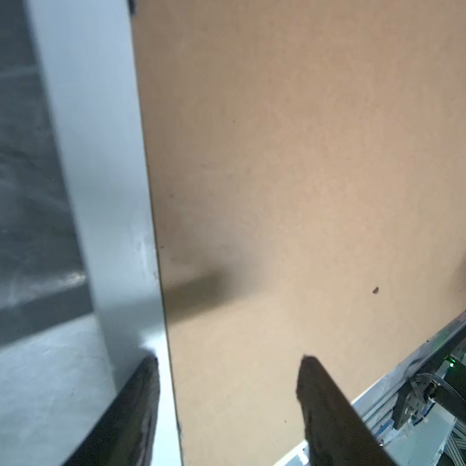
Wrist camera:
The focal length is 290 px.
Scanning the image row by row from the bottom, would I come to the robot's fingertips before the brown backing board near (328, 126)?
yes
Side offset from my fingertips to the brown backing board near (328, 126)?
right 39 millimeters
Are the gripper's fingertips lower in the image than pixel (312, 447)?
no
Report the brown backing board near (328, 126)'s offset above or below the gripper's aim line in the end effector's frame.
up 64 millimeters
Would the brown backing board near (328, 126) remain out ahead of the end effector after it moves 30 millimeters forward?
yes
